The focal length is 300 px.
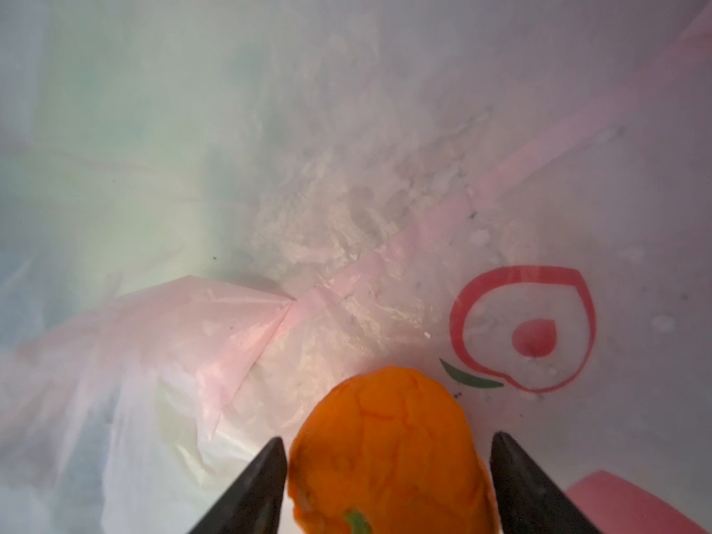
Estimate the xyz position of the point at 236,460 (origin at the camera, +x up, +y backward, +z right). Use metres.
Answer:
(-0.099, -0.166, -0.064)

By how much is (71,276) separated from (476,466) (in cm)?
25.8

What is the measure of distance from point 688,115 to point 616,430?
0.320ft

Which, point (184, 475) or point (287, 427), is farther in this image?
point (184, 475)

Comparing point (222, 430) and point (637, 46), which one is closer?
point (637, 46)

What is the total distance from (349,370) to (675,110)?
0.143 m

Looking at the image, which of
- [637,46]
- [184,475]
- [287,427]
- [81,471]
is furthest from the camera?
[81,471]

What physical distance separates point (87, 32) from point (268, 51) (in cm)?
12.5

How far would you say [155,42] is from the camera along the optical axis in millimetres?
170

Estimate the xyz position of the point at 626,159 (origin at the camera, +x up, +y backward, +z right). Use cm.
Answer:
(3.3, -9.0, 8.7)

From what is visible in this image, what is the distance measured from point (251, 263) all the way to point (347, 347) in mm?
62

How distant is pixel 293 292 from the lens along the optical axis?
14.5 centimetres

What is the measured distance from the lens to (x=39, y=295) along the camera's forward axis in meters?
0.229

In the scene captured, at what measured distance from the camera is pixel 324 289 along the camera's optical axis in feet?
0.453

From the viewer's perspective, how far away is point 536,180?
10.1 centimetres

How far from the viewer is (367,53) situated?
12.4 cm

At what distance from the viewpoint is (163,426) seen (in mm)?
185

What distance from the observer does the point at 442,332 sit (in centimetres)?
11.8

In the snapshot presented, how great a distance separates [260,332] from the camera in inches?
6.02

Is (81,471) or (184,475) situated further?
(81,471)

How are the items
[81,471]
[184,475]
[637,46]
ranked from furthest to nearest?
[81,471], [184,475], [637,46]

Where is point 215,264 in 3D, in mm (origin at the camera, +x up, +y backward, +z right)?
(1, -163, -72)

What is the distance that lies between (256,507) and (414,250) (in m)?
0.090
